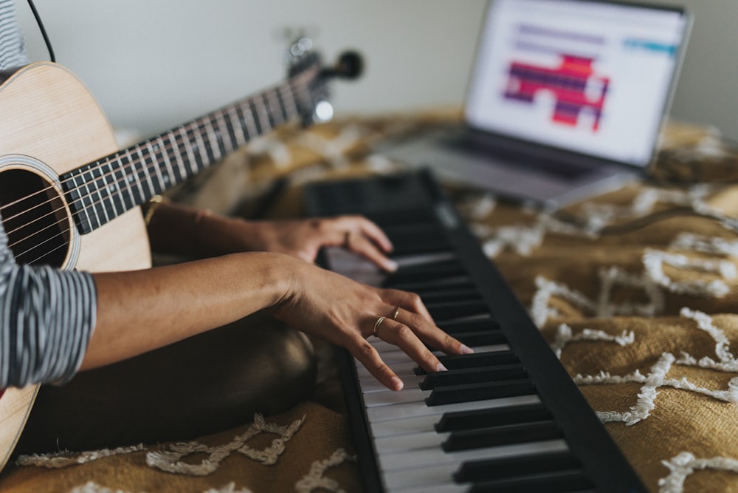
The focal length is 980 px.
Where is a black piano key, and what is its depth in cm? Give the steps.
Pixel: (515, 466)
Endpoints: (453, 475), (577, 459)
Apparent span = √((577 - 453)² + (475 - 459)²) = 125 px
Physical span ≈ 8.9 cm
Depth = focal length × physical span / apparent span = 980 × 8.9 / 125 = 69.8 cm
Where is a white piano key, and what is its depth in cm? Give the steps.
Pixel: (461, 456)
Endpoints: (378, 462), (566, 446)
Apparent span = √((566 - 378)² + (462 - 446)²) = 189 px
Physical span ≈ 13.7 cm
Depth = focal length × physical span / apparent span = 980 × 13.7 / 189 = 71.0 cm
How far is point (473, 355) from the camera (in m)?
0.810
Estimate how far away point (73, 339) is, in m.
0.693
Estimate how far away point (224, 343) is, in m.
0.833
